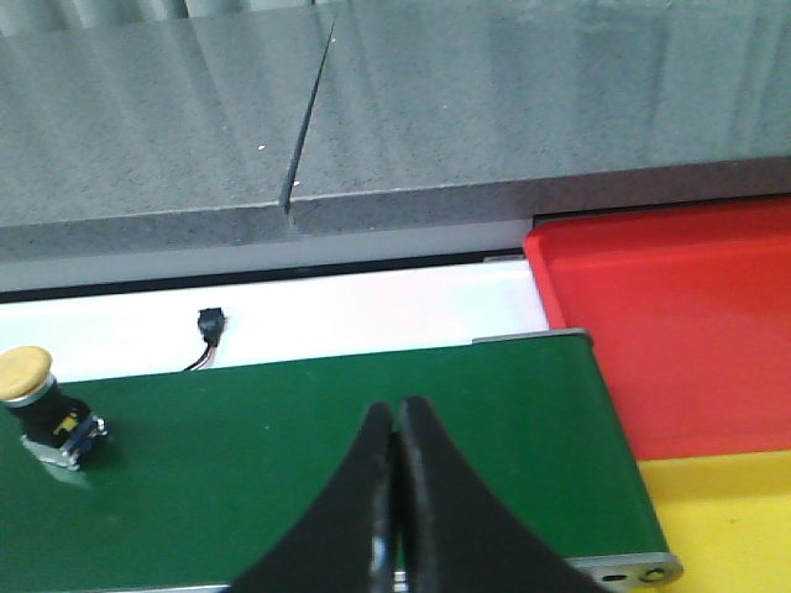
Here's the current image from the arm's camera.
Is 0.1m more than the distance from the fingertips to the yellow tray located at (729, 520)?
Nope.
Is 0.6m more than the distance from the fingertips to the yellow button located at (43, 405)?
Yep.
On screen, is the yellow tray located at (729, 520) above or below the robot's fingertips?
Below.
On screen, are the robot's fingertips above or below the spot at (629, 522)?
Above.
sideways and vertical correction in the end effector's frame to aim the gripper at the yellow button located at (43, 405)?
0.197m left and 0.112m down.
